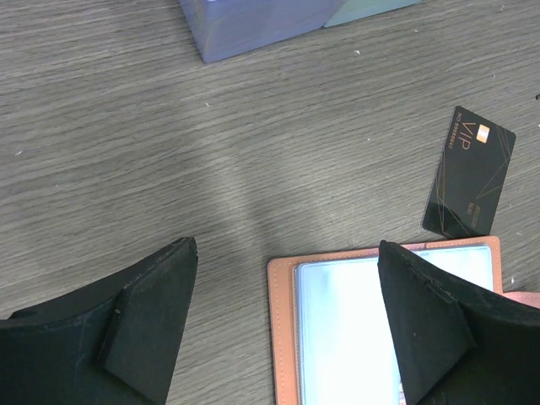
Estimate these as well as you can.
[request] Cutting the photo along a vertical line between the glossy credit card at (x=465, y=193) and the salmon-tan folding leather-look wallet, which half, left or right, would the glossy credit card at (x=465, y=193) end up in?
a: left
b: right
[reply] b
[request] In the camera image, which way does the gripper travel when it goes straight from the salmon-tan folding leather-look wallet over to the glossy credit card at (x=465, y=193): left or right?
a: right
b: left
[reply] a
